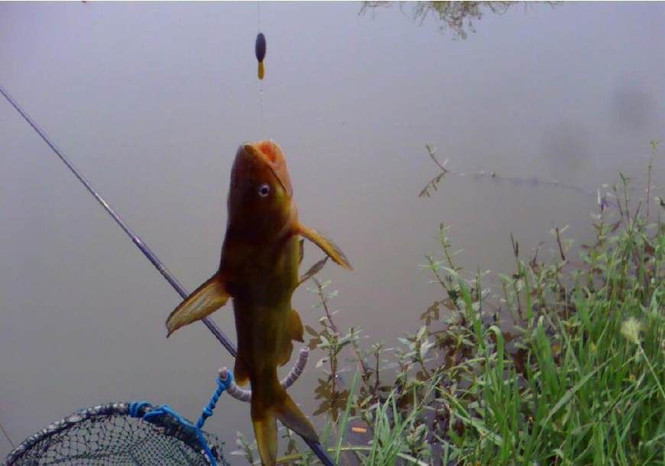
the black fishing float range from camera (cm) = 52
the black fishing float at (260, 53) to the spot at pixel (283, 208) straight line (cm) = 9
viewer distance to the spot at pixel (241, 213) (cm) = 51
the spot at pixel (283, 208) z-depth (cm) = 51
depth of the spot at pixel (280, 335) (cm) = 53
